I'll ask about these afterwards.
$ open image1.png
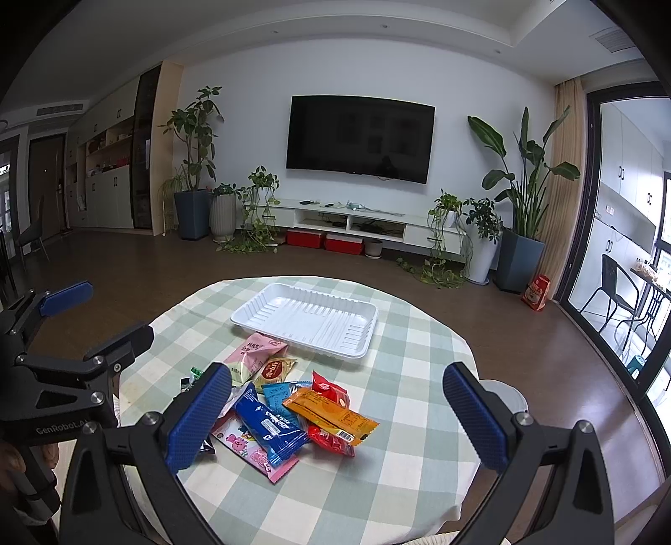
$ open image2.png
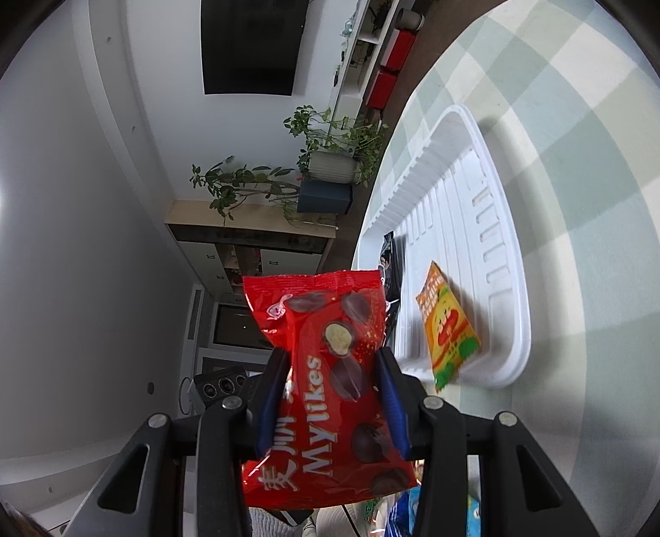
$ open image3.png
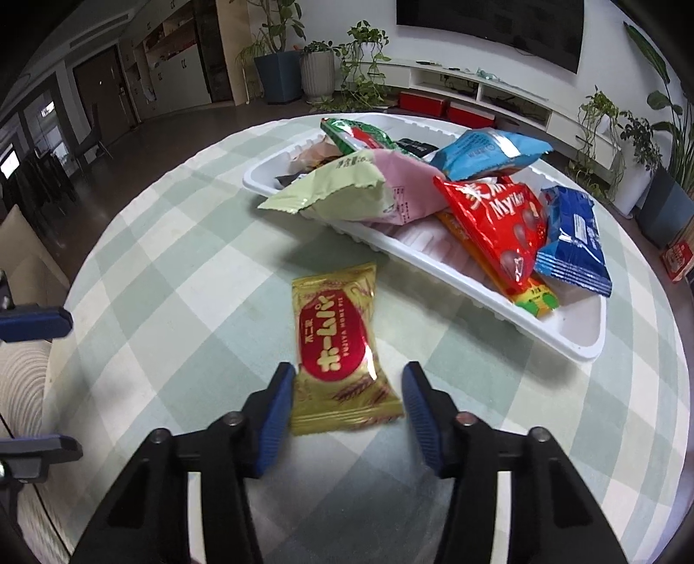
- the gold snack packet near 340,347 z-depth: 4.6 inches
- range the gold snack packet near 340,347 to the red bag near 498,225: 4.2 inches
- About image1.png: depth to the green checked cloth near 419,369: 17.4 inches
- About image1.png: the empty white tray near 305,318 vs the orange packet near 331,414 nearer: the orange packet
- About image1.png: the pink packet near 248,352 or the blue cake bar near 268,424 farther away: the pink packet
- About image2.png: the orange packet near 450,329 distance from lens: 6.0 inches
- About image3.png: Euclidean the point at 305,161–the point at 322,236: 3.3 inches
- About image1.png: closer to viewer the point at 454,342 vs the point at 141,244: the point at 454,342
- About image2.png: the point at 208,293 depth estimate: 199.4 inches
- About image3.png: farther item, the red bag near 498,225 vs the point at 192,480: the red bag near 498,225
